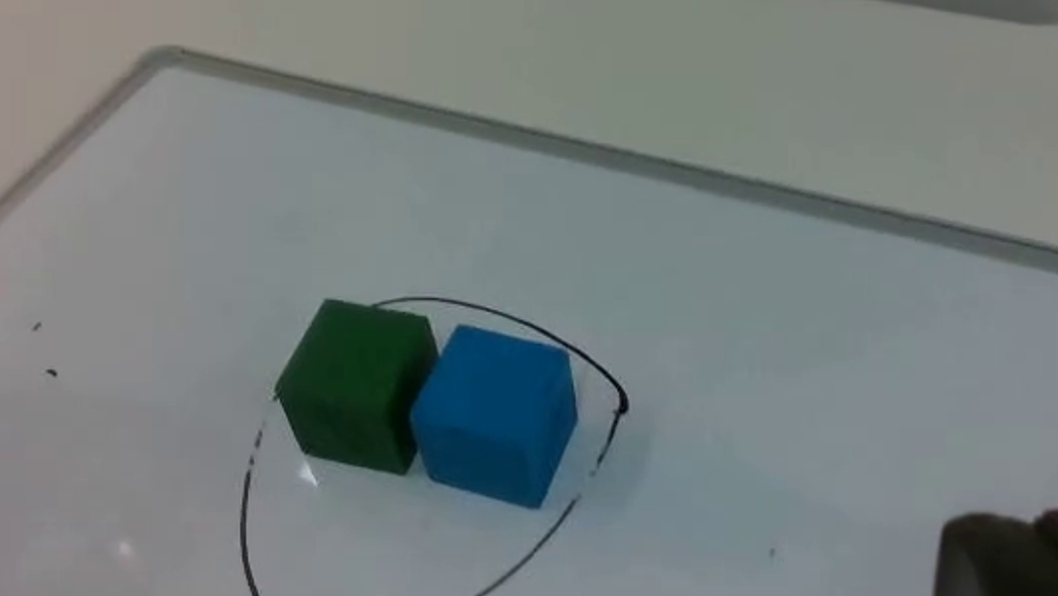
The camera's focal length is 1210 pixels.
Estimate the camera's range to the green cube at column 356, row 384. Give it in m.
I'd say 0.482 m.
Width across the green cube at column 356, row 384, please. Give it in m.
Maybe 0.054 m.
